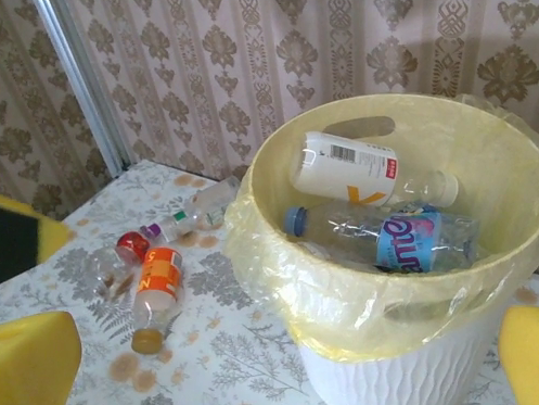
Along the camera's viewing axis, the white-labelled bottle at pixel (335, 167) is 16.7 in out.
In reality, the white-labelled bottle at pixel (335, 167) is 2.5 in wide.
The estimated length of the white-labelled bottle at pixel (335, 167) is 7.5 in.
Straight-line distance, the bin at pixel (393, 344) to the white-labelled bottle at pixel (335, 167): 6.9 in.
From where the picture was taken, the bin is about 12.5 in away.
